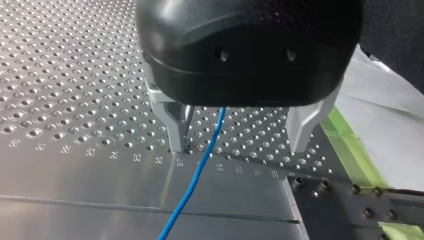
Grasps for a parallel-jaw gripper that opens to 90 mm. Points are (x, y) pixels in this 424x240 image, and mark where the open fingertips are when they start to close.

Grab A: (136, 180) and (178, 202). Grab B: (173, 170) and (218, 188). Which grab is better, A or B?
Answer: B

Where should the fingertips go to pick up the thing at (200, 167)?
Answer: [[184, 174], [208, 183]]

